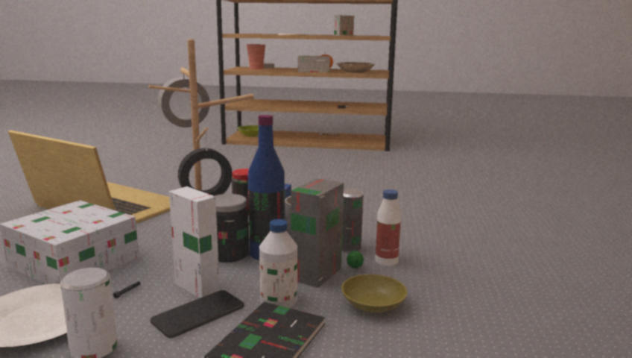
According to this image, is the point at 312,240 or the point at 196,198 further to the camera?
the point at 312,240

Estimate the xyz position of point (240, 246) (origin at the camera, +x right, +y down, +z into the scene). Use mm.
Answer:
(-157, 140, 1067)

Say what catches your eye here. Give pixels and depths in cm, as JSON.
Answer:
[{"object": "box", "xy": [317, 230], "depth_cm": 93.9}, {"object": "can", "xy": [89, 312], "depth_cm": 72.6}]

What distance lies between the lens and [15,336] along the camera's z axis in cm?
80.0

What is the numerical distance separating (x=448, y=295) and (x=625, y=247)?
51.7 centimetres

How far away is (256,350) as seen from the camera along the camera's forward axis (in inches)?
29.94

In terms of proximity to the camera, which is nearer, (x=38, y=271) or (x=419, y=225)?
(x=38, y=271)

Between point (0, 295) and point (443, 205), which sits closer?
point (0, 295)

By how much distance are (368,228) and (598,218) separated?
0.62 m

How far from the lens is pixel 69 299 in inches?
28.28

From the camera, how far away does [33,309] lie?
87.8 cm

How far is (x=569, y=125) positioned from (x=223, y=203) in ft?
7.47

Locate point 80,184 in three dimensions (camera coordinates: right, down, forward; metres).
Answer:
(-0.564, 0.013, 1.229)

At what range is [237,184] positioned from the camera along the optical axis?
131.2 centimetres

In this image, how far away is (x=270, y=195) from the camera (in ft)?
3.42

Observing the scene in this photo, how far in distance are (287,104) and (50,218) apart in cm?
127.9

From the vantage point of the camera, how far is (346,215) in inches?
43.30

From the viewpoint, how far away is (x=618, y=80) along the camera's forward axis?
3.96 meters
